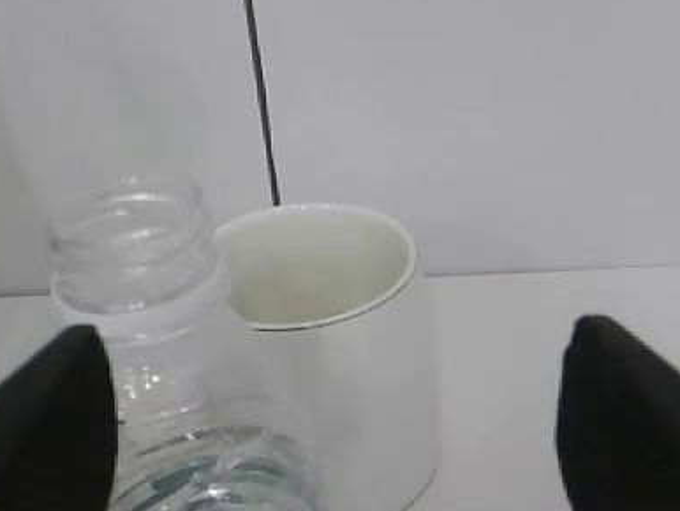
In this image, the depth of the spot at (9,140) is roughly 0.42 m.
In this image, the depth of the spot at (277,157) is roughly 0.41 m.
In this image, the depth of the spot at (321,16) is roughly 0.37 m.
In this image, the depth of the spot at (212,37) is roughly 0.38 m.
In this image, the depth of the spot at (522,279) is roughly 0.42 m.
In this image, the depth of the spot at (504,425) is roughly 0.33 m.
